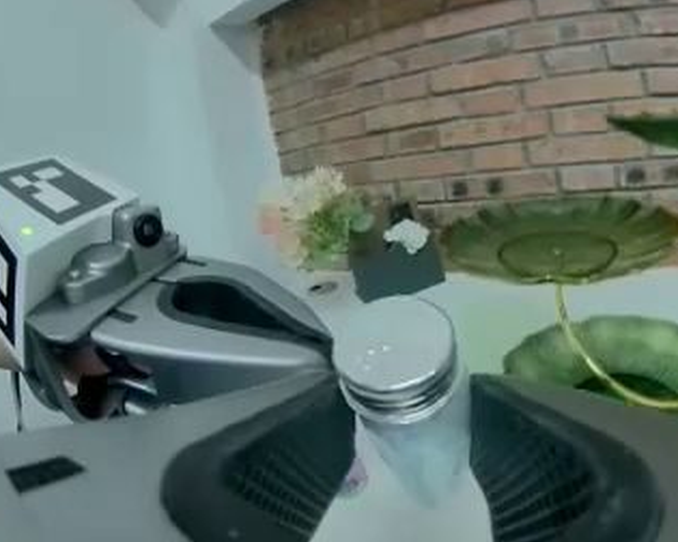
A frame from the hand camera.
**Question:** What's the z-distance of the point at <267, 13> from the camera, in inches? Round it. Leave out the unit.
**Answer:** 29

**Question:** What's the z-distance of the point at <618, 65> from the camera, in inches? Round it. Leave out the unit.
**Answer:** 15

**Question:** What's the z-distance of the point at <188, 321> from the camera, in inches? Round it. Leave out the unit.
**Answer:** 6

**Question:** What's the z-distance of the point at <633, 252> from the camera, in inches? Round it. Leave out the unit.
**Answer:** 7

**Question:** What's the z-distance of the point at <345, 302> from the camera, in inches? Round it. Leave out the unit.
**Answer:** 25

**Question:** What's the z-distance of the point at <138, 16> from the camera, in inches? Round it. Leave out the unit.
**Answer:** 26

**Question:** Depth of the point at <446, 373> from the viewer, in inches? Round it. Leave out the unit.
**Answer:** 4

